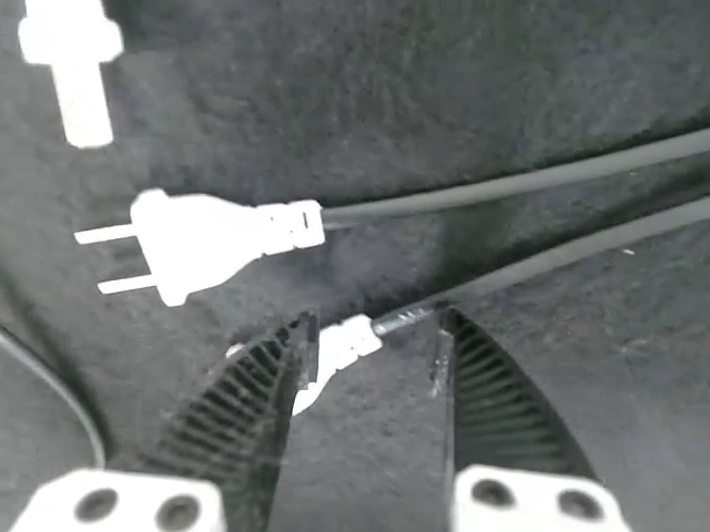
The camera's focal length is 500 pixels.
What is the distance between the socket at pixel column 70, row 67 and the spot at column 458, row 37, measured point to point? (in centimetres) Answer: 7.5
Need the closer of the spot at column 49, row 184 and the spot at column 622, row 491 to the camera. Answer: spot at column 49, row 184
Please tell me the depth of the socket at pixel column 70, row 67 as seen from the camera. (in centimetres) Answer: 9.4
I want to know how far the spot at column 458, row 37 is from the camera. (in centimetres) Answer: 10.1
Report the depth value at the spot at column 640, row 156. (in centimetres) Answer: 11.4
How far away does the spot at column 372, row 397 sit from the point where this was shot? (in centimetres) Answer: 14.9
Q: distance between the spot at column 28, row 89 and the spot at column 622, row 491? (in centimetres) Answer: 21.0
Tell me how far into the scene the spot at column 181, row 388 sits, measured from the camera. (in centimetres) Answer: 14.4
